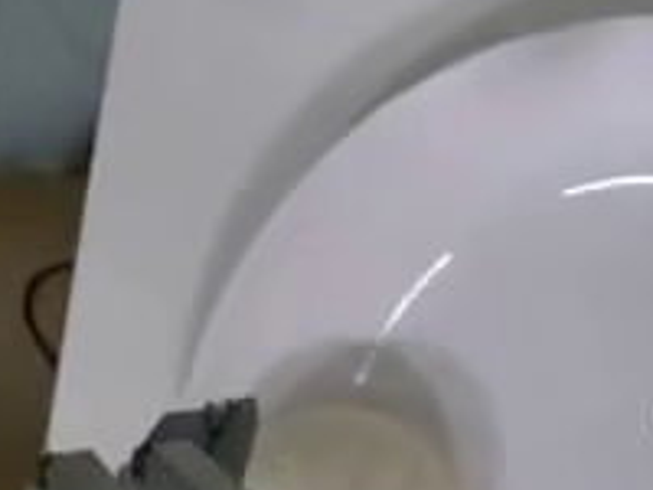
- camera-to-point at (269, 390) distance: 35.3 centimeters
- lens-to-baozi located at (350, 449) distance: 32.5 centimeters
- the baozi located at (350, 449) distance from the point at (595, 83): 13.7 centimeters
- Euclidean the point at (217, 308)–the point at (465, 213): 8.5 centimeters
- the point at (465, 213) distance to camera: 34.8 centimeters
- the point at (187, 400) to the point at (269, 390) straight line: 2.6 centimeters
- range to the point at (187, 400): 35.0 centimeters
